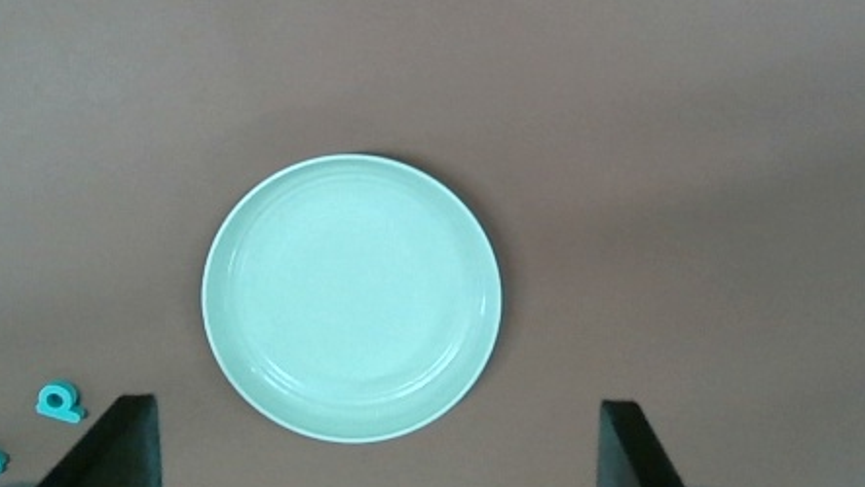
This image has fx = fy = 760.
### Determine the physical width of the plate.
about 19.8 cm

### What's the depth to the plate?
about 52.1 cm

